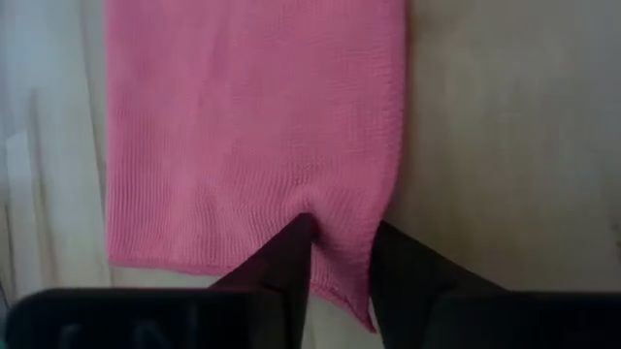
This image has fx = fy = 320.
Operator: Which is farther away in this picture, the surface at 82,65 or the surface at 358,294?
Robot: surface at 82,65
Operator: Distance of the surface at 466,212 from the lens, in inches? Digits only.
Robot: 3.9
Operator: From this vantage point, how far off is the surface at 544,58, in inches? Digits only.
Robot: 3.5
